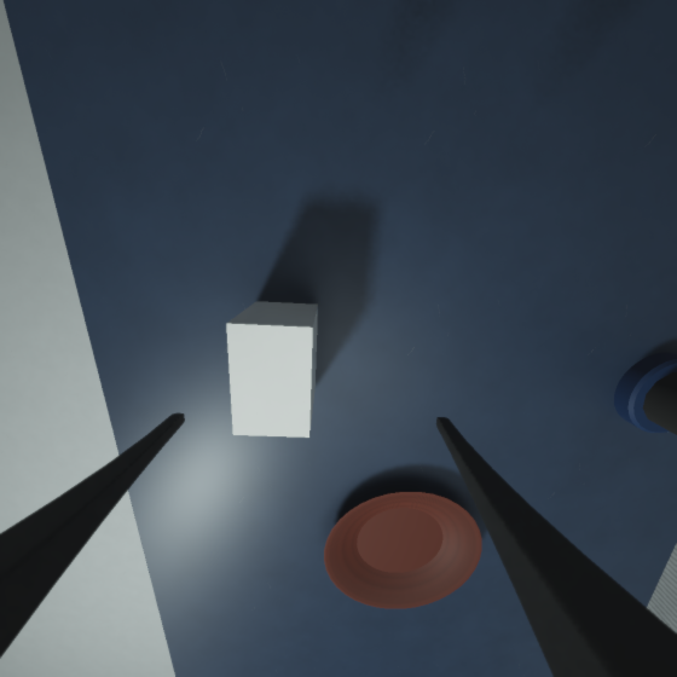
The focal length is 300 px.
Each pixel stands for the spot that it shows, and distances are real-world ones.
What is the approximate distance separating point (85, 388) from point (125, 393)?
47.35 inches

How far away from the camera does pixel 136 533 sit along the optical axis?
1.440 m

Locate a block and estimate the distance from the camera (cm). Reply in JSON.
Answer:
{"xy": [272, 369], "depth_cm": 22.1}

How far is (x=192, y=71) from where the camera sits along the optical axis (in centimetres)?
23.8

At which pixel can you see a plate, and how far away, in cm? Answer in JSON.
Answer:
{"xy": [403, 550], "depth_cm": 39.3}

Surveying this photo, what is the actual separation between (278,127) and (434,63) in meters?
0.136

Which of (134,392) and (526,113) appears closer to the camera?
(526,113)

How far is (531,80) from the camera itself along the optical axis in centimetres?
24.5

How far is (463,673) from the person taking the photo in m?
0.483

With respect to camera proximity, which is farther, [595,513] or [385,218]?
[595,513]

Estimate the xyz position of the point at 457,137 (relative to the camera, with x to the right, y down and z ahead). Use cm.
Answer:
(10.3, -17.3, 25.6)

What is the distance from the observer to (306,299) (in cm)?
29.4

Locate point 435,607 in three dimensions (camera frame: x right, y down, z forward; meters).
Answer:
(0.142, 0.393, 0.433)

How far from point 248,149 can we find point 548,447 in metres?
0.451

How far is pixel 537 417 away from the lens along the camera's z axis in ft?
1.120

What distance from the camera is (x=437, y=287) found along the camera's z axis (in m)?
0.294

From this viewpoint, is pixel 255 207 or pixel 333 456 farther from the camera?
pixel 333 456

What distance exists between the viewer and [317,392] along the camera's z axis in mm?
325

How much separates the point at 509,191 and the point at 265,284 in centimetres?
24.1
